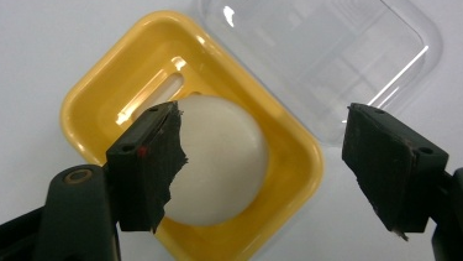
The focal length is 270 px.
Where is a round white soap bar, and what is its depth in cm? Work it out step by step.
Pixel: (217, 182)
Opposite edges: (212, 224), (226, 100)
Apparent size = sqrt((226 - 212)**2 + (224 - 100)**2) = 125 px
Actual size ~ 6.0 cm
Depth = focal length * actual size / apparent size = 270 * 6.0 / 125 = 13.0 cm
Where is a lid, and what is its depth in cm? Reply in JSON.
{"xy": [333, 41], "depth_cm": 17.3}
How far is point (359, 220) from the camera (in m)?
0.16
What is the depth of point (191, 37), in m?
0.15
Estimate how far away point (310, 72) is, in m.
0.17
